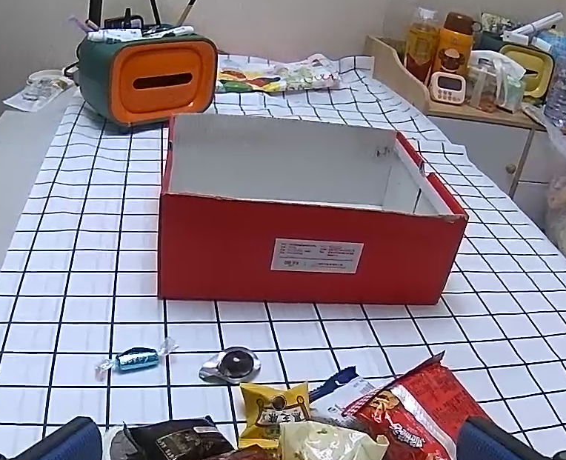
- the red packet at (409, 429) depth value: 13.8 inches.
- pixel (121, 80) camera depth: 31.0 inches.
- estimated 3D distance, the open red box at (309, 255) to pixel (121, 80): 18.2 inches.
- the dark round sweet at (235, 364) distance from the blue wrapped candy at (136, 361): 3.2 inches.
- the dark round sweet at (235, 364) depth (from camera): 17.3 inches.
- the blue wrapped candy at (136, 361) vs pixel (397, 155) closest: The blue wrapped candy at (136, 361).
